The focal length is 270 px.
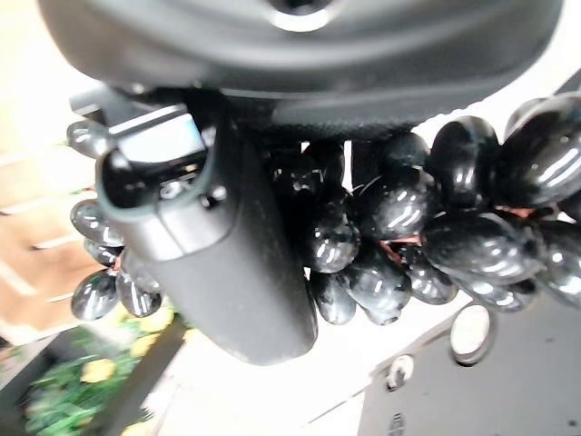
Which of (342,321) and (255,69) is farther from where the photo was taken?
(342,321)

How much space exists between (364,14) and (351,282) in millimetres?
71

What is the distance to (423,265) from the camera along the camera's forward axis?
0.317ft

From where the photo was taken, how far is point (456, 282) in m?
0.09

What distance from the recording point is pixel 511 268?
2.87 inches

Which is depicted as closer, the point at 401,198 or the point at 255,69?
the point at 255,69

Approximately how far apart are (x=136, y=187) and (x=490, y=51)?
6.9 cm

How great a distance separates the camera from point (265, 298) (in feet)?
0.25

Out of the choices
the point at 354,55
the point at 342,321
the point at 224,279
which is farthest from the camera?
the point at 342,321

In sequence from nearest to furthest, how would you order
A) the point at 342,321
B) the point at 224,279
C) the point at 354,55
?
the point at 354,55 < the point at 224,279 < the point at 342,321

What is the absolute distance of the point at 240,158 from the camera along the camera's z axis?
0.06 meters

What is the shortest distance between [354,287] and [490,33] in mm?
70

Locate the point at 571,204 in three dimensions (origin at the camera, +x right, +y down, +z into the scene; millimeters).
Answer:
(84, -7, 79)

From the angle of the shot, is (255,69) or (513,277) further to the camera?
(513,277)

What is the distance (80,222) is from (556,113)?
0.16 metres

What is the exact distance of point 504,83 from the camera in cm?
5.1

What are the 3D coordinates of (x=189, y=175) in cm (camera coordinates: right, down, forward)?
(-2.1, -1.1, 5.7)

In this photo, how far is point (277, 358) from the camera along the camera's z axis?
0.09m

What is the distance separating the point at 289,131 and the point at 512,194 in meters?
0.07

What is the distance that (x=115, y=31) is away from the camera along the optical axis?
0.04 m

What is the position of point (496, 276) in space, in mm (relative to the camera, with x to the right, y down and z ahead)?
(58, 14, 75)

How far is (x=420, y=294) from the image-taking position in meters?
0.10

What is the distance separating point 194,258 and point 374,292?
0.06 meters
